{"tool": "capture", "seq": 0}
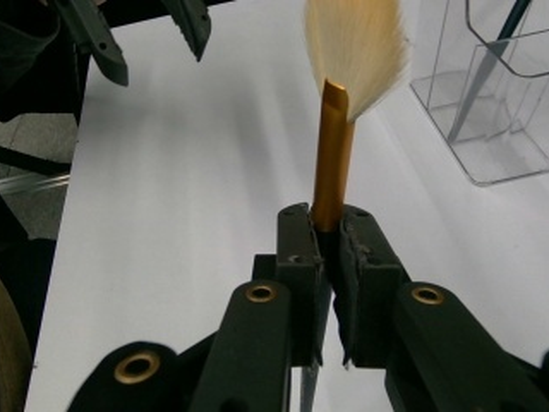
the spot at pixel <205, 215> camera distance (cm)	27.4
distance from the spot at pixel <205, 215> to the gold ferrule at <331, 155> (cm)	19.9
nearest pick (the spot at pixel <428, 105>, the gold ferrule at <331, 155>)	gold ferrule at <331, 155>
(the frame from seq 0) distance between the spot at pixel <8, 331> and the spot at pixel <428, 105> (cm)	40.3
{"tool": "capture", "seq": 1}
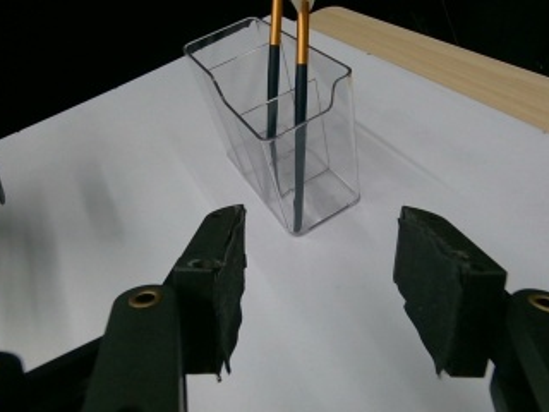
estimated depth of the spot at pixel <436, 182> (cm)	26.7
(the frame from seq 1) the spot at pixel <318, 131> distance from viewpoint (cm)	21.0
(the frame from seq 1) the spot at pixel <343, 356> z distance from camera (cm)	20.0
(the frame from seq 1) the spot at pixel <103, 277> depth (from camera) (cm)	27.8
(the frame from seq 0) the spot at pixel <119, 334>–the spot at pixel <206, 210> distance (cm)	9.9
